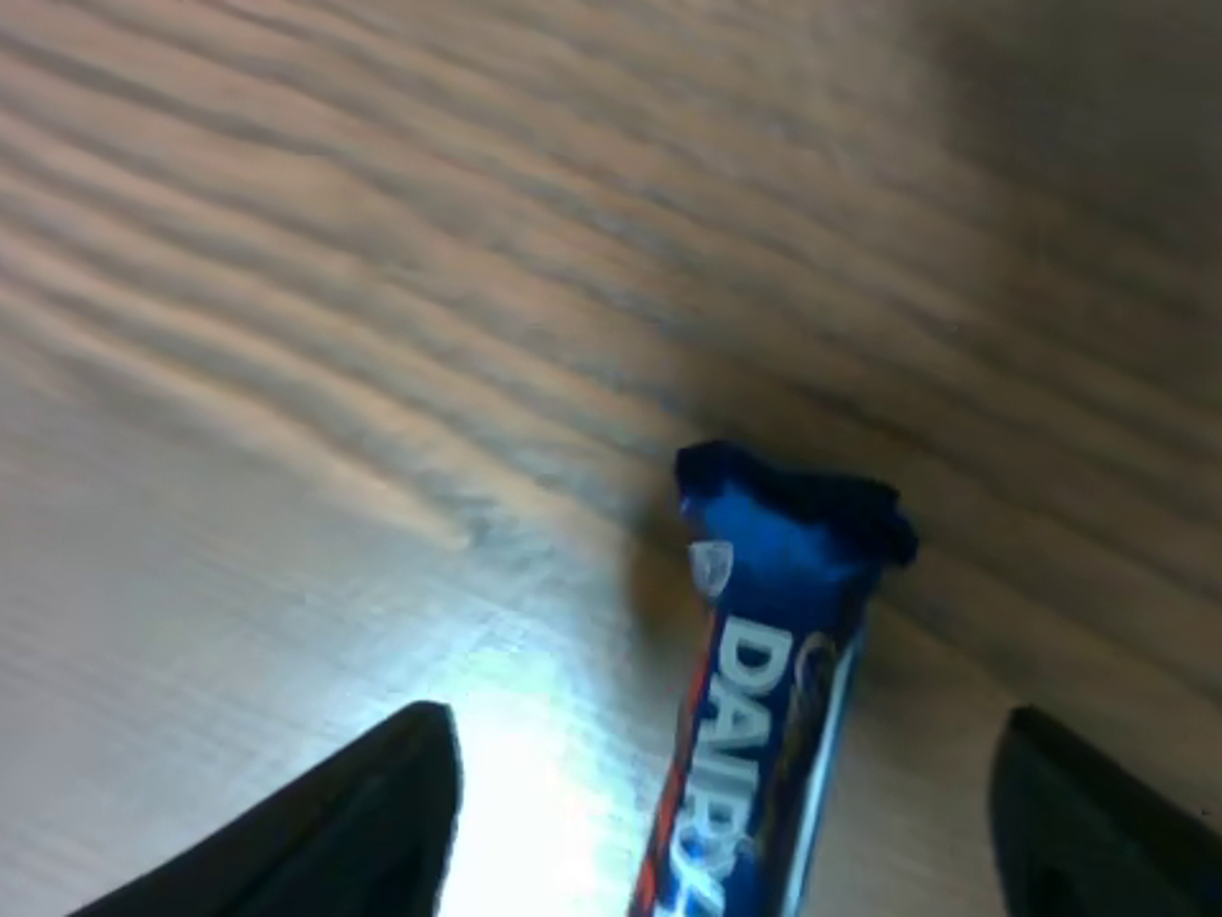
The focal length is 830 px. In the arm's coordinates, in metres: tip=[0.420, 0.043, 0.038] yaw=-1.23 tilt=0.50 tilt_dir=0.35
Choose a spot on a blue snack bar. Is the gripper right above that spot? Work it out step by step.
Blue snack bar: at (800, 533)
Where the gripper would land: (712, 709)
Error right in the image ≈ 0.013 m
Error up in the image ≈ 0.024 m
Image right, in the arm's axes = (cos(yaw), sin(yaw)) = (cos(-1.23), sin(-1.23)) = (0.334, -0.942)
Image up, in the arm's axes = (-sin(yaw), cos(yaw)) = (0.942, 0.334)
Move = error right · image right + error up · image up = 0.013 · (0.334, -0.942) + 0.024 · (0.942, 0.334) = (0.027, -0.004) m
Target = tip + move = (0.420, 0.043) + (0.027, -0.004) = (0.447, 0.039) m
Length of the move = √(0.027² + (-0.004)²) = 0.027 m
Lined up (within 0.02 m)? 0.027 ≥ 0.02, so no
